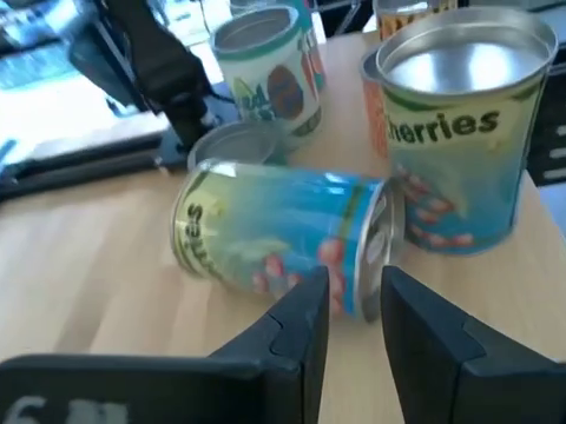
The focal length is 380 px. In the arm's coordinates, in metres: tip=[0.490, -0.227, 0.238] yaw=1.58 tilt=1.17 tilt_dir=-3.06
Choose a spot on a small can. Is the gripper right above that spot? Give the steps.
Small can: at (272, 222)
Spot straight below the gripper: (375, 397)
Error right in the picture ≈ -0.034 m
Error up in the picture ≈ 0.053 m
Picture right, in the arm's axes = (cos(yaw), sin(yaw)) = (cos(1.58), sin(1.58)) = (-0.009, 1.000)
Picture up, in the arm's axes = (-sin(yaw), cos(yaw)) = (-1.000, -0.009)
Move = error right × picture right + error up × picture up = -0.034 × (-0.009, 1.000) + 0.053 × (-1.000, -0.009) = (-0.053, -0.034) m
Target = tip + move = (0.490, -0.227) + (-0.053, -0.034) = (0.437, -0.261) m
Length of the move = √((-0.053)² + (-0.034)²) = 0.063 m
Lined up (within 0.02 m)? 0.063 ≥ 0.02, so no
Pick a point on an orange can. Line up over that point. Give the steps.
Orange can: at (367, 64)
Spot straight below the gripper: (375, 397)
Error right in the picture ≈ 0.021 m (measured parallel to the ground, though from here the point appears left of the landing spot)
Error up in the picture ≈ 0.182 m
Picture right, in the arm's axes = (cos(yaw), sin(yaw)) = (cos(1.58), sin(1.58)) = (-0.009, 1.000)
Picture up, in the arm's axes = (-sin(yaw), cos(yaw)) = (-1.000, -0.009)
Move = error right × picture right + error up × picture up = 0.021 × (-0.009, 1.000) + 0.182 × (-1.000, -0.009) = (-0.182, 0.019) m
Target = tip + move = (0.490, -0.227) + (-0.182, 0.019) = (0.308, -0.208) m
Length of the move = √((-0.182)² + 0.019²) = 0.183 m
Lined up to begin with (within 0.02 m)? 0.183 ≥ 0.02, so no
